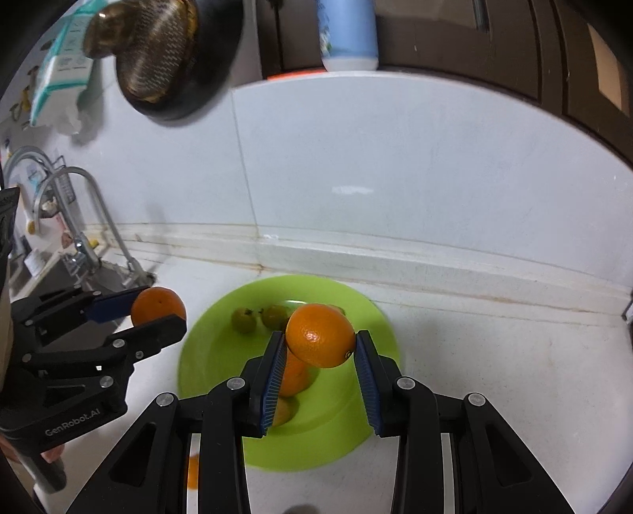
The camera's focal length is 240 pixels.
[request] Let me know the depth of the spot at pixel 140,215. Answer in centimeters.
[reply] Roughly 37.7 cm from the viewpoint.
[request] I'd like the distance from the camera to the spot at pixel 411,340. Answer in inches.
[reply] Roughly 9.4 in from the viewpoint.
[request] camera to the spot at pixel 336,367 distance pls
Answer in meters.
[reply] The camera is 0.216 m from the spot at pixel 336,367.
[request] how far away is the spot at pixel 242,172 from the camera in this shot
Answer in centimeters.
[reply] Somewhere near 26.9 cm.
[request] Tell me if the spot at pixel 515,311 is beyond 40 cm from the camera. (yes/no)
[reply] No
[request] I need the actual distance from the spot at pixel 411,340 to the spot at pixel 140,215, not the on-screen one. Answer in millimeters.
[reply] I get 507 mm.
